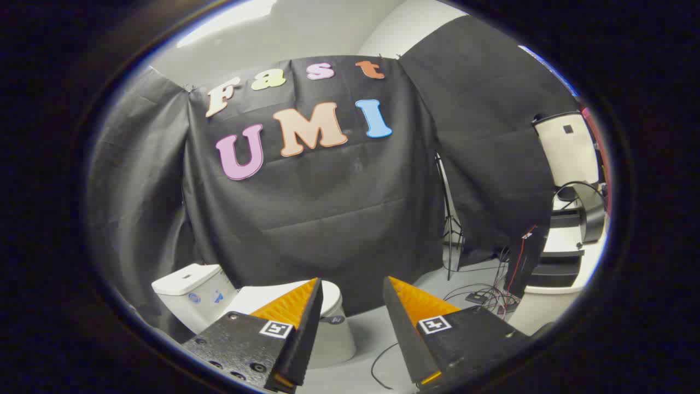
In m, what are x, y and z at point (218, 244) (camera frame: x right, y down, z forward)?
(-0.751, 0.274, 0.719)

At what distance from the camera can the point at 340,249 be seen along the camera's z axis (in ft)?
2.732

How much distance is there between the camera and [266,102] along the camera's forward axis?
0.800m

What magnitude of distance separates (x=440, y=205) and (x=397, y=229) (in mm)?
361

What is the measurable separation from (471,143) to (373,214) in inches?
27.72

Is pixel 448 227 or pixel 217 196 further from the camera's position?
pixel 448 227

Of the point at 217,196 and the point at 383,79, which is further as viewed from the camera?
the point at 383,79

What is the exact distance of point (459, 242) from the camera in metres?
1.069

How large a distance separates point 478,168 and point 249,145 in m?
1.253

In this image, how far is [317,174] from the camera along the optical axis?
0.837 m

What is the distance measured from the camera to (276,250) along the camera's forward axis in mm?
781

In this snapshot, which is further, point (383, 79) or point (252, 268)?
point (383, 79)

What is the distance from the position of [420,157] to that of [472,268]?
905 mm

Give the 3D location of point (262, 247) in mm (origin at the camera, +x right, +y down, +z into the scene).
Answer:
(-463, 266, 770)

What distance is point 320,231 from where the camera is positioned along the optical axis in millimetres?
822

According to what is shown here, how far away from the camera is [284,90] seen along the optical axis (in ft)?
2.676

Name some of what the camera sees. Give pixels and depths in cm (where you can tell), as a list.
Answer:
- white toilet (192,295)
- black cloth wall (339,207): 84.5 cm

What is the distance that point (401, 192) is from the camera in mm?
885
